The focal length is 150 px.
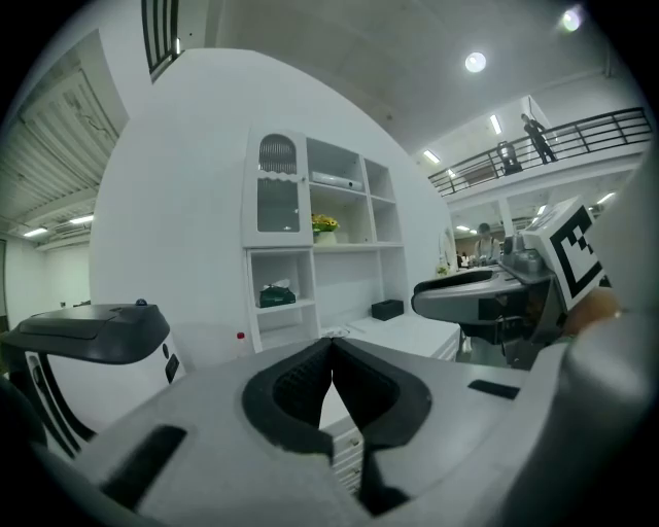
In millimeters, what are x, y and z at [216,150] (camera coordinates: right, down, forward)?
(-702, -695, 706)

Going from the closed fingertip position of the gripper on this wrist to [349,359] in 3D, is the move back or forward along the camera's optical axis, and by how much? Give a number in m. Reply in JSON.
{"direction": "back", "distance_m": 0.027}

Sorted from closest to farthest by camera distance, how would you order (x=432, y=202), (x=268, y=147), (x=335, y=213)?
(x=268, y=147) → (x=335, y=213) → (x=432, y=202)

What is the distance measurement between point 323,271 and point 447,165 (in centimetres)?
528.1

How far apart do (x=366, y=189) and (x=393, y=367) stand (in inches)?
39.53

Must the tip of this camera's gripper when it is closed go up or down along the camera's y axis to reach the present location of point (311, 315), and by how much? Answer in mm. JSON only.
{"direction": "down", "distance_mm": 204}

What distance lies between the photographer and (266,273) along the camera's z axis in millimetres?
807

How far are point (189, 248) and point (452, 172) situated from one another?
18.948 feet

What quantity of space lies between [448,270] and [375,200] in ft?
4.712

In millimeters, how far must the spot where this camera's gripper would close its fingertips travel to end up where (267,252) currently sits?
579

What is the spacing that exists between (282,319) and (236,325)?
254 mm

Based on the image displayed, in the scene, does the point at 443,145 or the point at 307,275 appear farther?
the point at 443,145

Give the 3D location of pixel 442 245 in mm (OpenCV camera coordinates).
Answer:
(1534, -241, 1863)

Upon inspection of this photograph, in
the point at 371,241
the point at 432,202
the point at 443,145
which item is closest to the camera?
the point at 371,241

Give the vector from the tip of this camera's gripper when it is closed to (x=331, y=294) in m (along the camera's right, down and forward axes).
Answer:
(-0.005, 0.155, 0.886)

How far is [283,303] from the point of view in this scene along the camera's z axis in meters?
0.641

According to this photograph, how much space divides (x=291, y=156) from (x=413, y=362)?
872 millimetres

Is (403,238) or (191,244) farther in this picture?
(403,238)

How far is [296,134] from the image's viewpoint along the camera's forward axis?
27.23 inches

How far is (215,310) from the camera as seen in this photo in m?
0.672

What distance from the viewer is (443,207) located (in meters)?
2.095

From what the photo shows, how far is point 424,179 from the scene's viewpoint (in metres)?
1.890

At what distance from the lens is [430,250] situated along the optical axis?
165.7cm

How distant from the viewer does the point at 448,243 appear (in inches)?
78.34

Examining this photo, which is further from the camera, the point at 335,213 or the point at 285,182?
the point at 335,213

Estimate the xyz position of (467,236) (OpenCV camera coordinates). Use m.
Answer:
(4.276, -0.836, 3.877)

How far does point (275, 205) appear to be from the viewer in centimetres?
62.2
